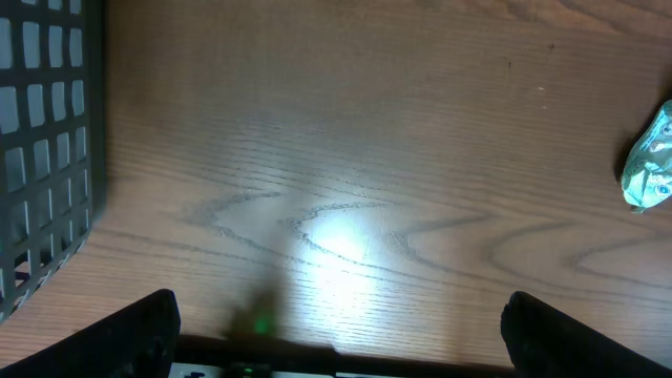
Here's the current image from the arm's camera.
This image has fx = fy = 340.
If the end effector travels 10 cm straight along where it's pointed, does it stop short of the teal packet seen at column 647, row 172? -> Yes.
Give me the side offset to the teal packet seen at column 647, row 172, measured from the fingertips. Tell me briefly. -> Best guess: 27.5 cm right.
